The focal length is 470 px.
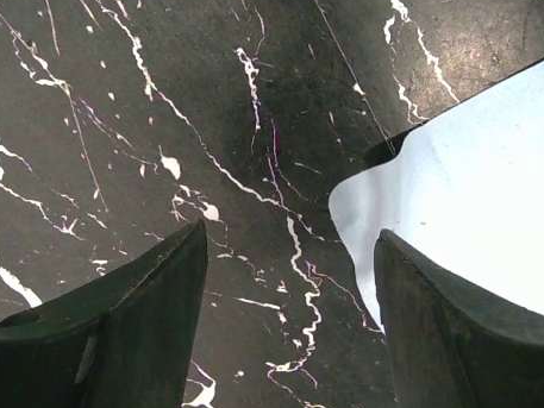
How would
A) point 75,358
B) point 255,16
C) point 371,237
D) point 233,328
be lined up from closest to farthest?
point 75,358 → point 255,16 → point 371,237 → point 233,328

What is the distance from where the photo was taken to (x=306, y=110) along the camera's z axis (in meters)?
0.151

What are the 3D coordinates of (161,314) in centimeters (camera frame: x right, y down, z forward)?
(-2.4, 2.4, 10.5)

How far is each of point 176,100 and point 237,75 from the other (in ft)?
0.074

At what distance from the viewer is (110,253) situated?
0.614 feet

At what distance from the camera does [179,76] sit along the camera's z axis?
150mm

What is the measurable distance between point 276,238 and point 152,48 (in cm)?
7.9

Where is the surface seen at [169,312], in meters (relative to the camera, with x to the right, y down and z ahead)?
(-0.024, 0.025, 0.111)

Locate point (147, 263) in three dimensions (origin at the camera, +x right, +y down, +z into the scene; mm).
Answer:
(-29, 14, 110)

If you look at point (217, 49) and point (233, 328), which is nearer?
point (217, 49)

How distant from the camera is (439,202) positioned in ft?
0.533

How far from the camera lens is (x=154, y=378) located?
0.100m

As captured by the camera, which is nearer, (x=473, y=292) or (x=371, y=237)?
(x=473, y=292)

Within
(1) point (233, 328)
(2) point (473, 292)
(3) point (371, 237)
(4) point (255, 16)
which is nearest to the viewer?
(2) point (473, 292)

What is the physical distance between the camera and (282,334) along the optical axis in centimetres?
19.9

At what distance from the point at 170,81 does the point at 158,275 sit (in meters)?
0.074

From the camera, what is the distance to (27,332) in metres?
0.067

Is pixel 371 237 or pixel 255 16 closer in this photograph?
pixel 255 16

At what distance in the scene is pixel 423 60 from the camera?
14.0 cm

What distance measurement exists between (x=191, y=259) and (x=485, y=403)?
86 millimetres

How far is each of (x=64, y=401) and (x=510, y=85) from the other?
0.142 metres

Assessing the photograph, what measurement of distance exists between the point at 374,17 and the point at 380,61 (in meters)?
0.013

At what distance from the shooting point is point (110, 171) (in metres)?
0.169
